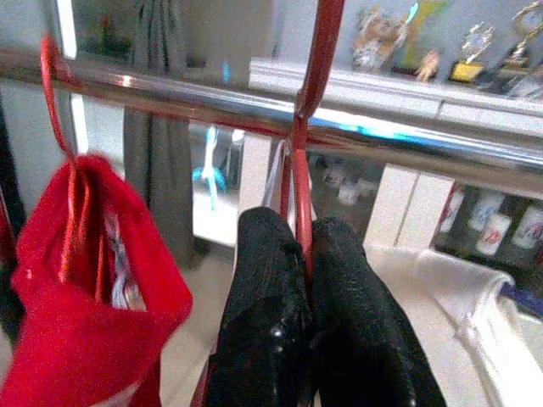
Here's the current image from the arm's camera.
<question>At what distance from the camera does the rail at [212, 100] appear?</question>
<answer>The range from the camera to the rail at [212, 100] is 6 in.</answer>
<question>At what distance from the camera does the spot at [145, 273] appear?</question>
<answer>The range from the camera to the spot at [145, 273] is 9 in.</answer>
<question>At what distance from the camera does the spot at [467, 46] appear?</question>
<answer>The range from the camera to the spot at [467, 46] is 33 in.</answer>
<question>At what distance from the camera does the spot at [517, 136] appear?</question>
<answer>The range from the camera to the spot at [517, 136] is 5 in.</answer>
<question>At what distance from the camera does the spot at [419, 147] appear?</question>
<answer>The range from the camera to the spot at [419, 147] is 5 in.</answer>
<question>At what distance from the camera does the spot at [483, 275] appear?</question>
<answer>The range from the camera to the spot at [483, 275] is 8 in.</answer>
